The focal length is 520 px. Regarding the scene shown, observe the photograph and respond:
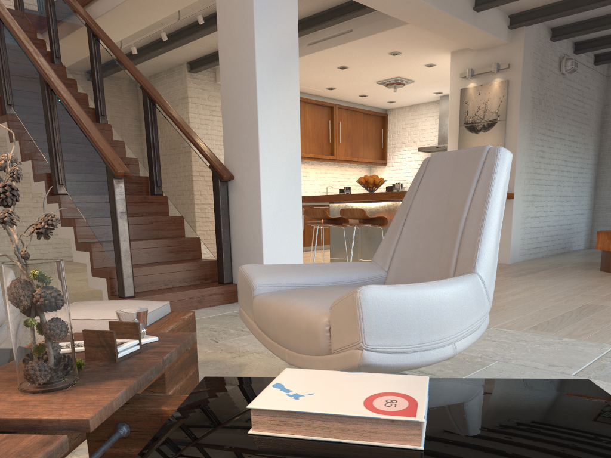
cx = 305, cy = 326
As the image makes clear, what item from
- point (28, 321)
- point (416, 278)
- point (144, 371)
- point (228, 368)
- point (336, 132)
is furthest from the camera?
point (336, 132)

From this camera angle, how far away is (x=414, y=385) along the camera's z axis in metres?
1.07

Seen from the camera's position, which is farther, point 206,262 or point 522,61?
point 522,61

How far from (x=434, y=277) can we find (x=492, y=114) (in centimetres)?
561

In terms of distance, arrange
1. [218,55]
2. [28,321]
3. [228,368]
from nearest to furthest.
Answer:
[28,321]
[228,368]
[218,55]

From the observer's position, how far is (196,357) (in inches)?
86.0

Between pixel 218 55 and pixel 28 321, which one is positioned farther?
pixel 218 55

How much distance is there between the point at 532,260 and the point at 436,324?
20.7ft

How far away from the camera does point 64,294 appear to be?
111 centimetres

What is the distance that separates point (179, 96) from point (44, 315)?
8271 mm

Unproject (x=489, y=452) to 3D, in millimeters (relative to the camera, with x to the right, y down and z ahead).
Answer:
(316, 218, 892)

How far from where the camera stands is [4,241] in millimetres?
8016

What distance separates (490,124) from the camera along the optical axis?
6.83 metres

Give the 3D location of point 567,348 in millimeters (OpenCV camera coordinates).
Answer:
(1415, 122, 2806)

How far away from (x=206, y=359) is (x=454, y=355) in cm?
143

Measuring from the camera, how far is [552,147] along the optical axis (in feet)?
24.5

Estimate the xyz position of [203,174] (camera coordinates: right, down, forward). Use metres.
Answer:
(-0.86, -1.28, 4.40)

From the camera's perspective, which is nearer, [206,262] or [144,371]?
[144,371]

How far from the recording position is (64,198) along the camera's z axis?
14.0 feet

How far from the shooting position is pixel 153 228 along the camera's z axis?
15.1 feet

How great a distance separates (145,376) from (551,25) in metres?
7.74

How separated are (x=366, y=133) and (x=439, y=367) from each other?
925cm

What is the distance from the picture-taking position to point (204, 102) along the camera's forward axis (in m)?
8.40
